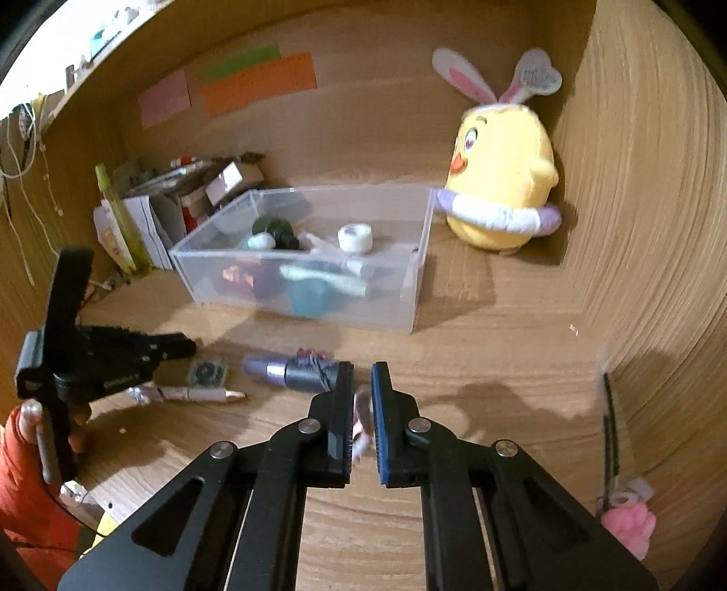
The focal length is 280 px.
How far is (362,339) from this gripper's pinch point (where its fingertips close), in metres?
0.108

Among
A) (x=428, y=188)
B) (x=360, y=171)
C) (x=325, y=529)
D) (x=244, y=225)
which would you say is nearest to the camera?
(x=325, y=529)

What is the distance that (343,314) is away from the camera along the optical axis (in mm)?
243

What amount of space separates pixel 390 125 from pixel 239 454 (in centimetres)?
42.0

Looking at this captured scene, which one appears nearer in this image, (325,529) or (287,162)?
(325,529)

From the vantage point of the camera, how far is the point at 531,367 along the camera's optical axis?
0.620 ft

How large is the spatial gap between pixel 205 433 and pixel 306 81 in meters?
0.454

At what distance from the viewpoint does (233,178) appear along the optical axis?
1.202 ft

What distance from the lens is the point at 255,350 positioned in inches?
9.46

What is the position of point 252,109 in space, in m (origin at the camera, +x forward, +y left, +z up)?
(0.352, 0.171, 0.312)

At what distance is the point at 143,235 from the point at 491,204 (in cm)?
50.0

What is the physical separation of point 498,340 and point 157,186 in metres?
0.491

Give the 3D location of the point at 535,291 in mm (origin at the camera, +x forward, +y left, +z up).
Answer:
(253, -186, 11)

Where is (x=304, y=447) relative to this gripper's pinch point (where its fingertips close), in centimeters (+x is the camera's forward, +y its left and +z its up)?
(-5.9, 1.6, -0.4)

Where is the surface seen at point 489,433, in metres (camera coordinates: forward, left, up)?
(0.157, -0.087, -0.087)

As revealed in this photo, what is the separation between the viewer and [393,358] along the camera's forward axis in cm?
21.8

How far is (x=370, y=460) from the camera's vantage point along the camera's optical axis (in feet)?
0.514

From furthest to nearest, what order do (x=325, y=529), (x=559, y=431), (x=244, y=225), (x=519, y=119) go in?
1. (x=244, y=225)
2. (x=519, y=119)
3. (x=559, y=431)
4. (x=325, y=529)

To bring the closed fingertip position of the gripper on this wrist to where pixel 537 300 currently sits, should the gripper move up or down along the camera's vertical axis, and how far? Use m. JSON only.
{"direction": "up", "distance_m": 0.038}

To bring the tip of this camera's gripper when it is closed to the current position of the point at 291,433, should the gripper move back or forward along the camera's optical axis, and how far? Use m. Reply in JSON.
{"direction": "back", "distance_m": 0.055}

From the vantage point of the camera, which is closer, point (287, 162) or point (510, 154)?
point (510, 154)

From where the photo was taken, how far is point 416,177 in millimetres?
395

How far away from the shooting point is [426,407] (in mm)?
181

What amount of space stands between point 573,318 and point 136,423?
1.409 feet

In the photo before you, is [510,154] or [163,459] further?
[510,154]

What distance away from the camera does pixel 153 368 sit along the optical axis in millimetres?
172

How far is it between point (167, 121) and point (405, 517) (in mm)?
663
